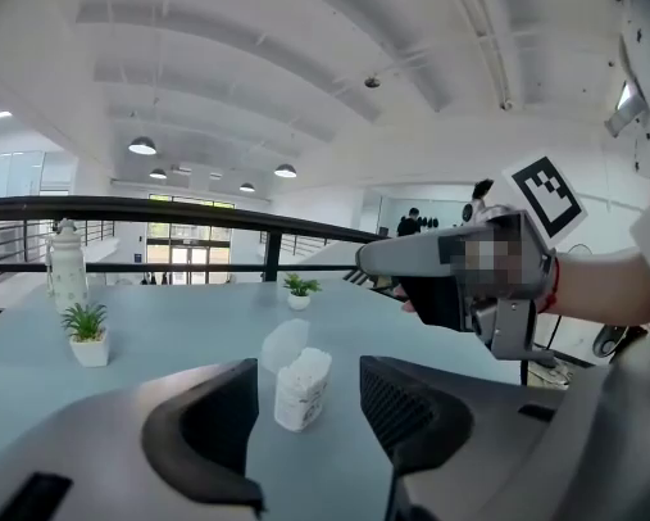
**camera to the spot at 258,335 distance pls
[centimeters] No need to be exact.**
The spot at 258,335 sits about 35 cm away.

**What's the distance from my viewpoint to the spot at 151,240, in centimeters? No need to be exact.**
It's about 501 cm away.

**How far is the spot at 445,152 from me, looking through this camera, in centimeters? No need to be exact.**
292 cm.

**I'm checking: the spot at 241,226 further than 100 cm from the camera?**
no

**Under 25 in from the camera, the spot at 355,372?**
yes

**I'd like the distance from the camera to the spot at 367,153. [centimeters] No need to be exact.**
Roughly 402 cm.

